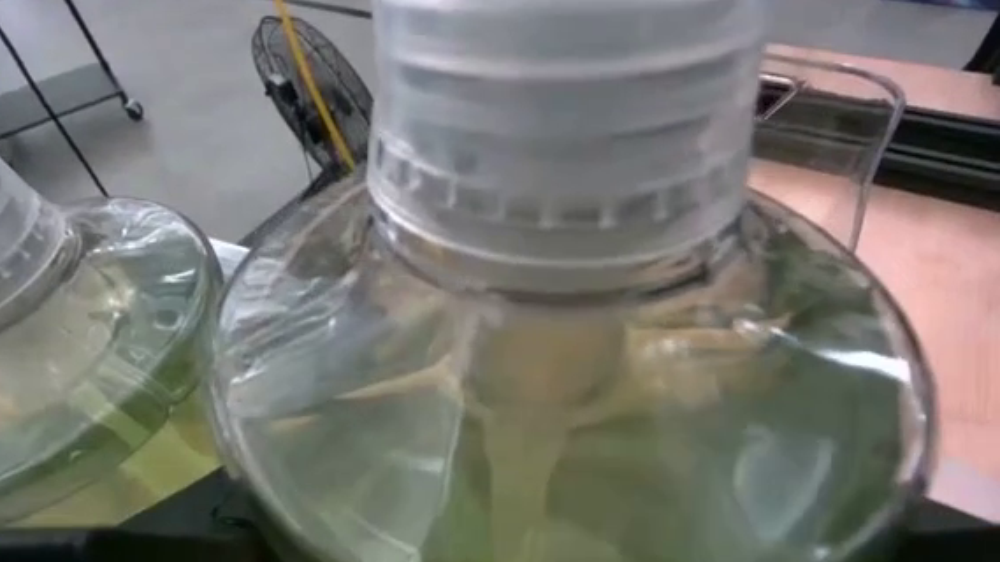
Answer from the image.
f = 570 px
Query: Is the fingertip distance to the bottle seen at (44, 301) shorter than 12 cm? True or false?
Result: true
